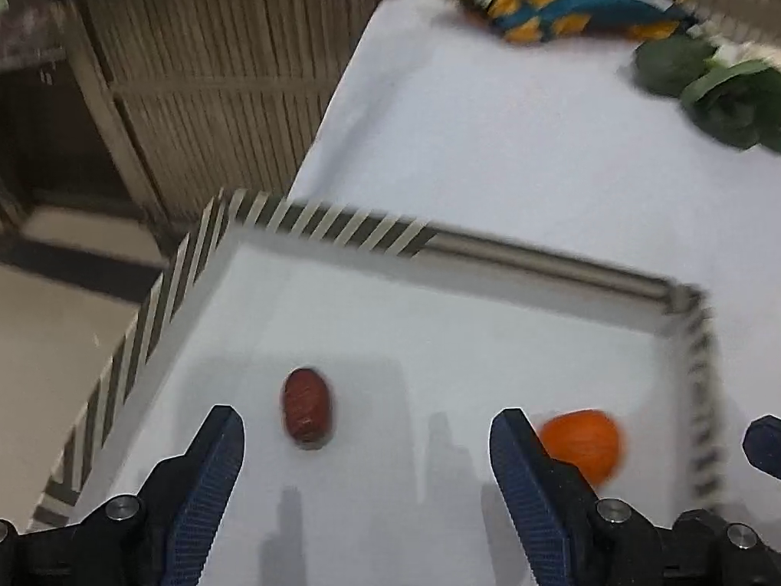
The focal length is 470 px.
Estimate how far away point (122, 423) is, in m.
0.169
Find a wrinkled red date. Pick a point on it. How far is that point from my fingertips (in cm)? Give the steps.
Where the fingertips would meet: pixel (364, 428), depth ≈ 13.1 cm
Wrinkled red date: pixel (304, 393), depth ≈ 17.2 cm
Ahead = object depth - fingertip depth = 17.2 - 13.1 = 4.1 cm
Right of the fingertips ≈ -2.2 cm
Down from the fingertips ≈ -0.2 cm
Straight-line distance = sqrt(ahead^2 + right^2 + down^2) = sqrt(4.1^2 + (-2.2)^2 + (-0.2)^2) = 4.7 cm
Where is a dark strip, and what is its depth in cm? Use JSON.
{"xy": [83, 269], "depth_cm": 131.1}
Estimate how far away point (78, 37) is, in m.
0.715
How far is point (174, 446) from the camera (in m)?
0.177
